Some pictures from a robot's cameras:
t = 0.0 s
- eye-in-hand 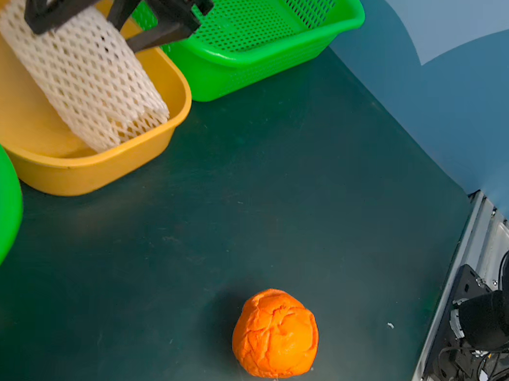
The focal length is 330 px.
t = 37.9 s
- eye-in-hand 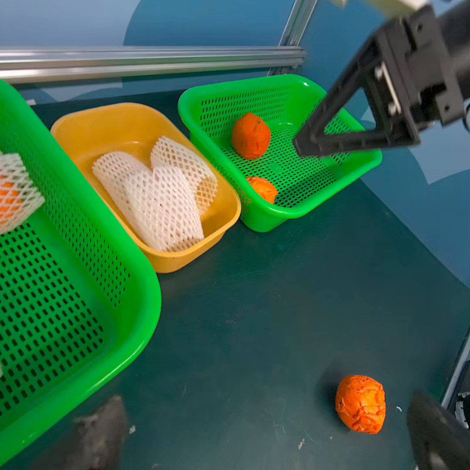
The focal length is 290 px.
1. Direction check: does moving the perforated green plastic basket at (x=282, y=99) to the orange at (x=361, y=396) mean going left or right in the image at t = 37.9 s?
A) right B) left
A) right
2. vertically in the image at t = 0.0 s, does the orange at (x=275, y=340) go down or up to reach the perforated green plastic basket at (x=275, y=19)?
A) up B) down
A) up
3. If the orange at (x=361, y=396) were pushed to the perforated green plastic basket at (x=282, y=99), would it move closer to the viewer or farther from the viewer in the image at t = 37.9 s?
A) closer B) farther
B) farther
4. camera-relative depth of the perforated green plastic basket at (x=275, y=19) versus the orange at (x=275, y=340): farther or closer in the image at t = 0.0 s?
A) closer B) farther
B) farther
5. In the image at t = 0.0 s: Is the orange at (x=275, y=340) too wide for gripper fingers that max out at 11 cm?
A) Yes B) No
B) No
